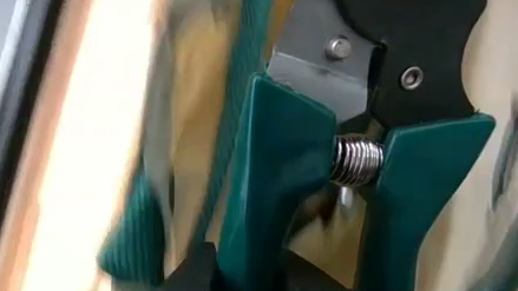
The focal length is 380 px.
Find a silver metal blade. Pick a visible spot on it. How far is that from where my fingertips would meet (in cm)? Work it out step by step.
Where the fingertips would meet: at (244, 268), depth: about 11.0 cm
Silver metal blade: at (328, 79), depth: about 9.0 cm
Ahead = object depth - fingertip depth = 9.0 - 11.0 = -2.0 cm
Right of the fingertips: about 1.8 cm
Down from the fingertips: about -4.8 cm
Straight-line distance = sqrt(ahead^2 + right^2 + down^2) = sqrt((-2.0)^2 + 1.8^2 + (-4.8)^2) = 5.5 cm
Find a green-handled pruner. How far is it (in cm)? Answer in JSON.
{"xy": [365, 65], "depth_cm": 8.9}
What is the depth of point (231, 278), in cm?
9.0
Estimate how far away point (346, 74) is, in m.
0.09
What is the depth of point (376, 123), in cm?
9.5
